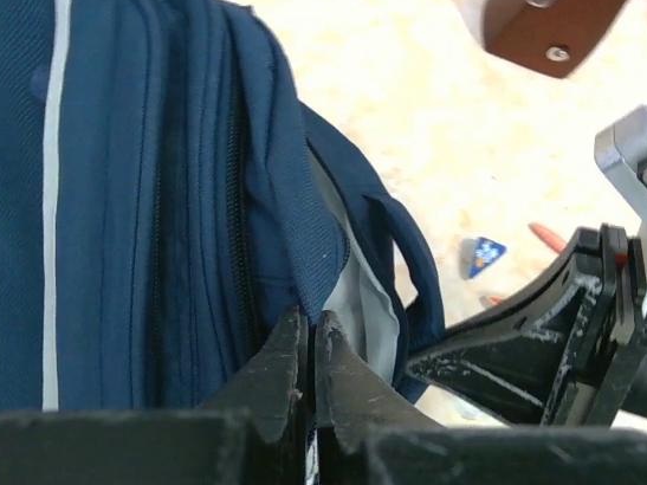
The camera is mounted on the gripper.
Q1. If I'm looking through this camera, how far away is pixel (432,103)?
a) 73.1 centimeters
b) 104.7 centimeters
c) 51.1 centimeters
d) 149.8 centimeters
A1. c) 51.1 centimeters

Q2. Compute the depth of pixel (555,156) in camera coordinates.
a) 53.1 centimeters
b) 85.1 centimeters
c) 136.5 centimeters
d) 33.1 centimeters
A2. a) 53.1 centimeters

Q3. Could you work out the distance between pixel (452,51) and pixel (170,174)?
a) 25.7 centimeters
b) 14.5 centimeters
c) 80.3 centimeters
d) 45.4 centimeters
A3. d) 45.4 centimeters

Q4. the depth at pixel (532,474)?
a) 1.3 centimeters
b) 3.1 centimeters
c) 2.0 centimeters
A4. b) 3.1 centimeters

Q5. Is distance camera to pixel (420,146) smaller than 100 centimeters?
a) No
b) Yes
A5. b) Yes

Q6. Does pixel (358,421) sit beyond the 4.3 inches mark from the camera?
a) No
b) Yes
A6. a) No

